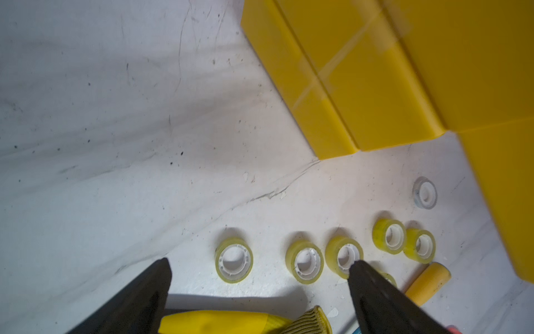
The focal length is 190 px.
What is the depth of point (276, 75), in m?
0.240
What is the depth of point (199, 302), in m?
0.210
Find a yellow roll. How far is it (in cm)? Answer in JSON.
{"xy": [340, 244], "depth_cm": 24.8}
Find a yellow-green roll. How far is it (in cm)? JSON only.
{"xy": [420, 248], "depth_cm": 30.3}
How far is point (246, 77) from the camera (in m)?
0.252
